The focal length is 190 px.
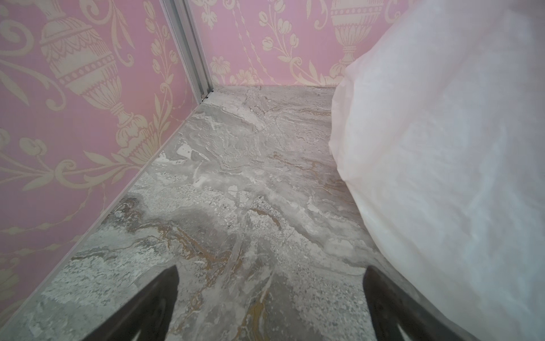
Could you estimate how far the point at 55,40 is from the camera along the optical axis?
239 millimetres

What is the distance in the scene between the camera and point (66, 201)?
0.806 ft

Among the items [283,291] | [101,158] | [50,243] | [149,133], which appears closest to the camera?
[283,291]

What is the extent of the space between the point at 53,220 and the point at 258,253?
0.835 feet

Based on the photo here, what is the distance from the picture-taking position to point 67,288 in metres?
0.190

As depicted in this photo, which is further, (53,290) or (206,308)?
(53,290)

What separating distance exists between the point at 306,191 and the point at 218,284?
126 mm

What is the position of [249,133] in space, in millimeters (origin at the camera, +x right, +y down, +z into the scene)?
(-36, -57, 341)

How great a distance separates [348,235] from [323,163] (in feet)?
0.315

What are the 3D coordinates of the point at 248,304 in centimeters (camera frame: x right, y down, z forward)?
(-1.9, 10.9, 16.2)

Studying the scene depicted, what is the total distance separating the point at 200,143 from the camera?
1.132 feet

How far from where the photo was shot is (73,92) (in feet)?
0.849

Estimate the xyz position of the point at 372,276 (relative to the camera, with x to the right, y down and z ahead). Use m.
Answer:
(0.045, 0.045, 0.084)

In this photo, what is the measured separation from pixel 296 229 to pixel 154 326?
14.2 centimetres

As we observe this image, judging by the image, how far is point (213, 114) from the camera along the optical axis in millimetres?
399

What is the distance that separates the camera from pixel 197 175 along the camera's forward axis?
278 mm

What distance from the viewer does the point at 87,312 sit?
0.169m

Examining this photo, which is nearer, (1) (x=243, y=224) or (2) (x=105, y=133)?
(1) (x=243, y=224)

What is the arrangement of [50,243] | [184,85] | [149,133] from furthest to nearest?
[184,85]
[149,133]
[50,243]

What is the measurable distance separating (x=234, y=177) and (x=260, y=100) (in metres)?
0.205

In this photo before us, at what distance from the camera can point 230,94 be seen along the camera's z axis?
0.430 meters

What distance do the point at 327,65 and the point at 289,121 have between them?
17.3 cm

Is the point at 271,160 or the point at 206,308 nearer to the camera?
the point at 206,308
